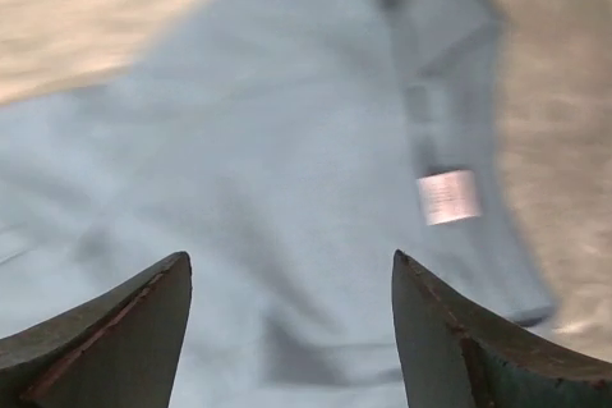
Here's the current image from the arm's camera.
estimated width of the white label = 2.9 cm.
